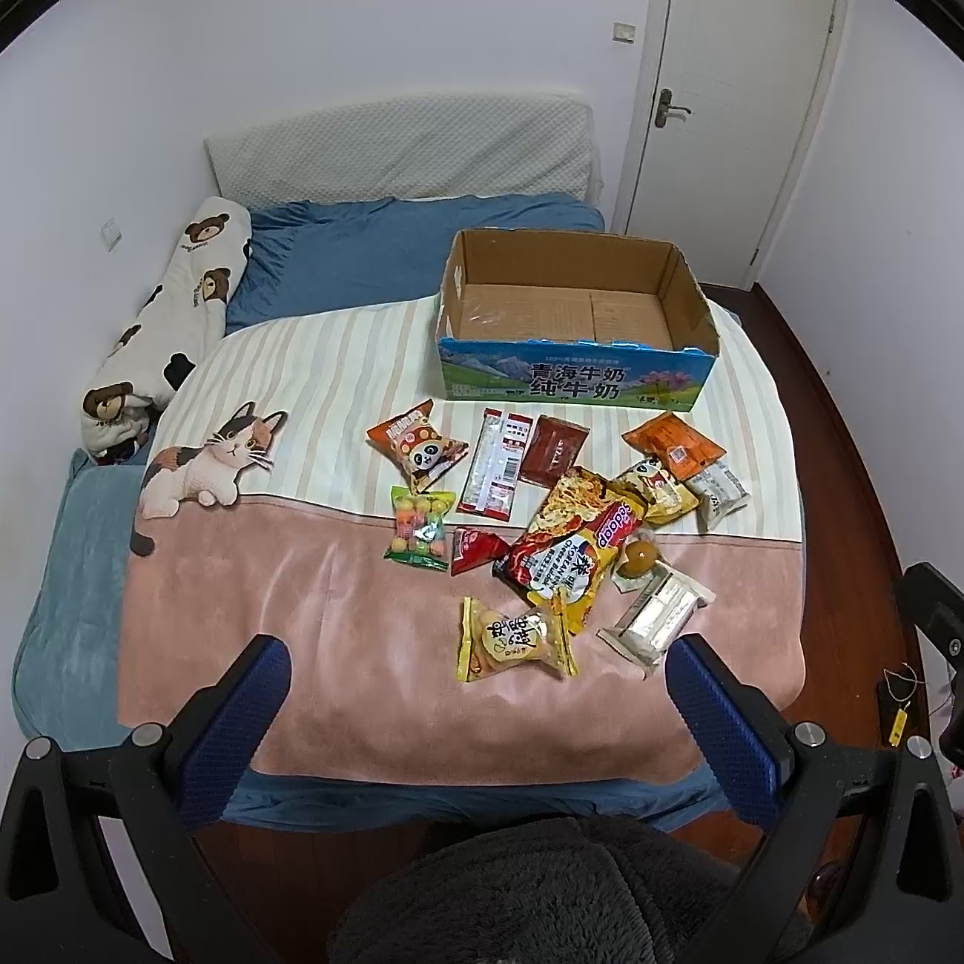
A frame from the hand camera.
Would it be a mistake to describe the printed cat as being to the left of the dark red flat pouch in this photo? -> No.
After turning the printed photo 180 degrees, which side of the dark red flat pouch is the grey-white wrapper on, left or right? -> Left.
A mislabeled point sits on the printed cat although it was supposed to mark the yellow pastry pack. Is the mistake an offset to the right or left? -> Left.
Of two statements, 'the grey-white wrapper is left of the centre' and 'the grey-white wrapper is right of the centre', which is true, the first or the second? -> The second.
